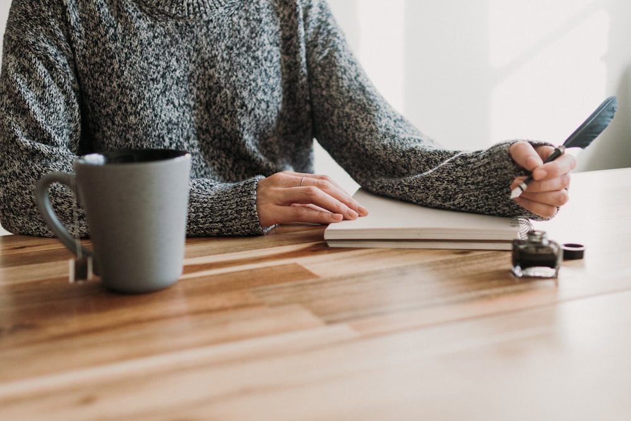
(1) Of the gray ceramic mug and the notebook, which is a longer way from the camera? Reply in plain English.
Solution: Ranking the gray ceramic mug and the notebook by depth, the farther comes out as the notebook.
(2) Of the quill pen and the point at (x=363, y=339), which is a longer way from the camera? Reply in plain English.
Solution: Ranking the quill pen and the point at (x=363, y=339) by depth, the farther comes out as the quill pen.
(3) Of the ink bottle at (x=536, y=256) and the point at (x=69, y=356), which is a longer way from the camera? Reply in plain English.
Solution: Ranking the ink bottle at (x=536, y=256) and the point at (x=69, y=356) by depth, the farther comes out as the ink bottle at (x=536, y=256).
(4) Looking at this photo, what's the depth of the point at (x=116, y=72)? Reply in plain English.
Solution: The photo places the point at (x=116, y=72) at a depth of 1172 millimeters.
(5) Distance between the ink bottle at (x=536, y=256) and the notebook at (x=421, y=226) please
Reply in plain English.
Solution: From the ink bottle at (x=536, y=256) to the notebook at (x=421, y=226) it is 141 millimeters.
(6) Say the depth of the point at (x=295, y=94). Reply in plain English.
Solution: Seen from the camera, the point at (x=295, y=94) lies at a depth of 1291 millimeters.
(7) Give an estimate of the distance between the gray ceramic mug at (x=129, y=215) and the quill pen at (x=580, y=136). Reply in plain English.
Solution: Between the gray ceramic mug at (x=129, y=215) and the quill pen at (x=580, y=136), the distance is 485 millimeters.
